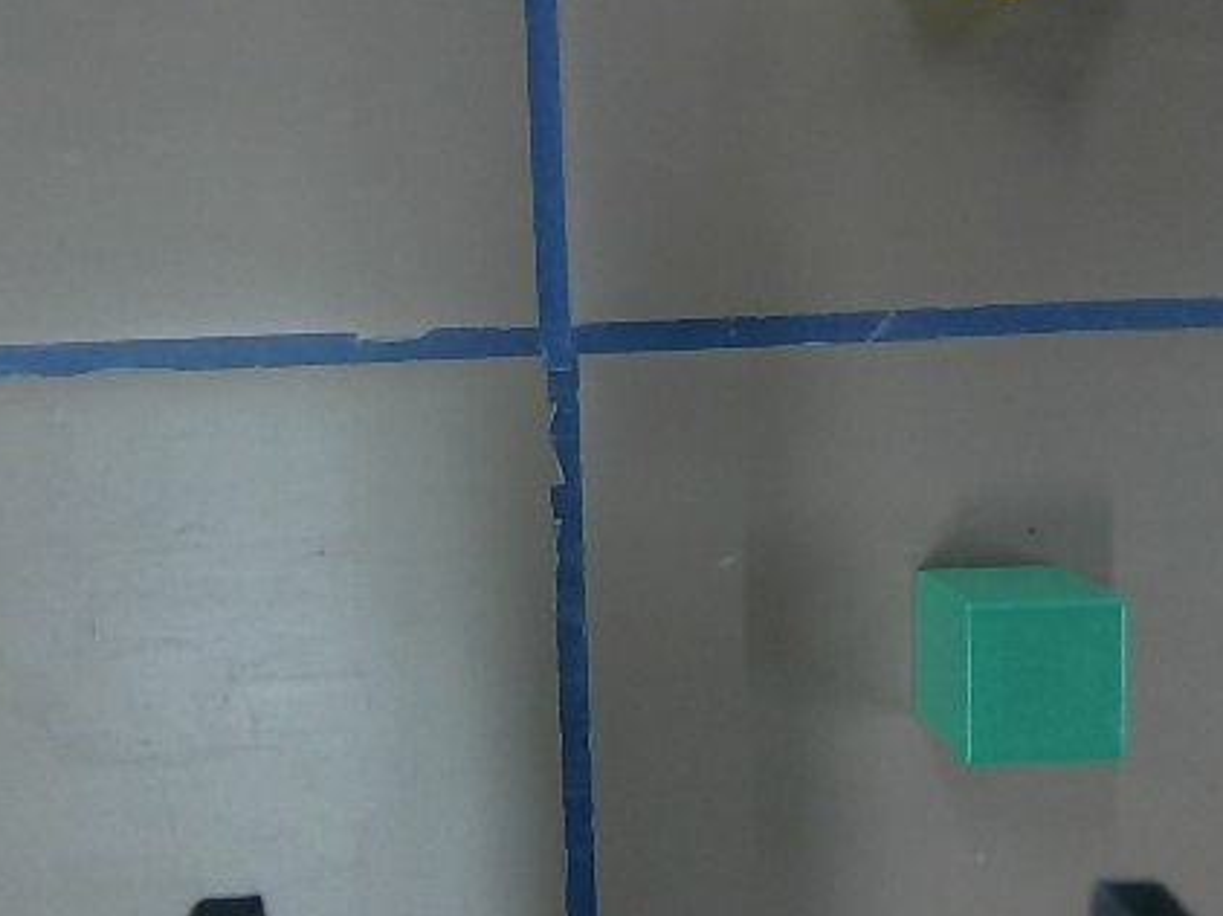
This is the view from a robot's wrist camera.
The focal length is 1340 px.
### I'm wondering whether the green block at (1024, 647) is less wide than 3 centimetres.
no

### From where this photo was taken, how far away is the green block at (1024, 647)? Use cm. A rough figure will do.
39 centimetres

